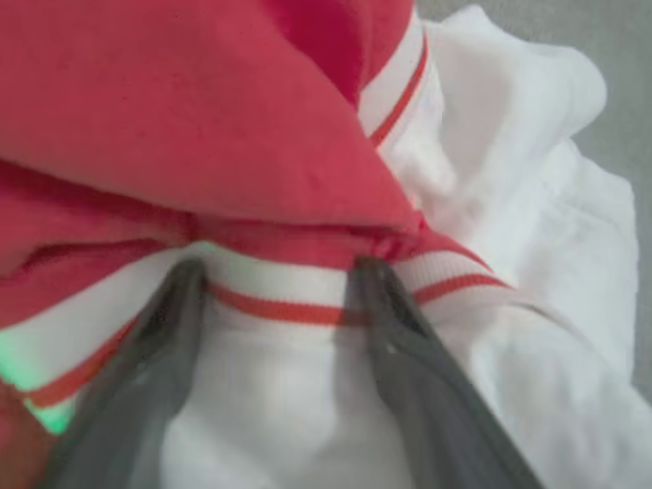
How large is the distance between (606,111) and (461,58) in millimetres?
69

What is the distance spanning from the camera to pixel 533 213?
0.403ft

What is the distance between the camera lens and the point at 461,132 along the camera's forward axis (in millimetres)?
117

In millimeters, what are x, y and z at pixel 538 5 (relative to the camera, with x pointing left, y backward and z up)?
(-72, -157, 81)

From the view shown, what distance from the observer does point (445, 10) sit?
0.135m

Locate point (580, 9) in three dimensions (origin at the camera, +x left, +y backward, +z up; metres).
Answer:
(-0.092, -0.167, 0.085)

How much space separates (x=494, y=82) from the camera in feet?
0.384

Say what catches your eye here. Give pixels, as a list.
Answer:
- garment (13, 55)

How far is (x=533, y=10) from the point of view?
15.4cm

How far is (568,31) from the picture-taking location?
16.0cm

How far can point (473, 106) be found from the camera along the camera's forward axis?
117mm

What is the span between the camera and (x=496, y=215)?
118 millimetres
